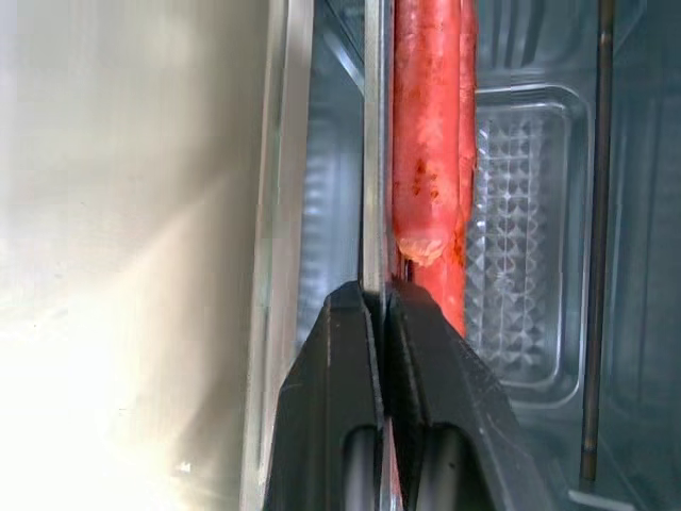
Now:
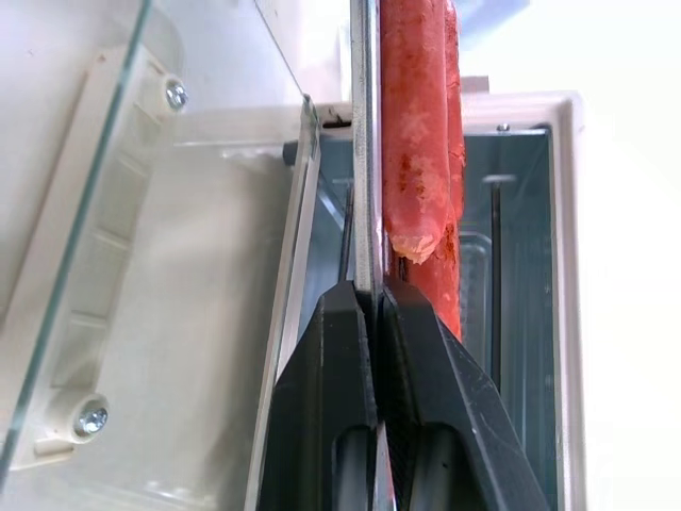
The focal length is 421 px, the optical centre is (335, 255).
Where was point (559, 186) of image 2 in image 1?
out of view
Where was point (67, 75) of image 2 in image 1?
out of view
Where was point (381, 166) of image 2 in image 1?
moved
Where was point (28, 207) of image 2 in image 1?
out of view
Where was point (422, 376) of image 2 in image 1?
on the gripper
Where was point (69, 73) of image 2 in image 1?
out of view
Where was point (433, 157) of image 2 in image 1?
moved
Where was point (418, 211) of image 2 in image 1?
moved
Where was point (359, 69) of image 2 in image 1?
moved
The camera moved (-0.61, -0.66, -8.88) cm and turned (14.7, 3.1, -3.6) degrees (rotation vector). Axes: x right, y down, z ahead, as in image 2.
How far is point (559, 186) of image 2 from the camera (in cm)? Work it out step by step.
Same point in image 1: out of view, so can't triangulate
Estimated depth ≈ 23.5 cm
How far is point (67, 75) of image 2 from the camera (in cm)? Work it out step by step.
Same point in image 1: out of view, so can't triangulate
Estimated depth ≈ 17.1 cm
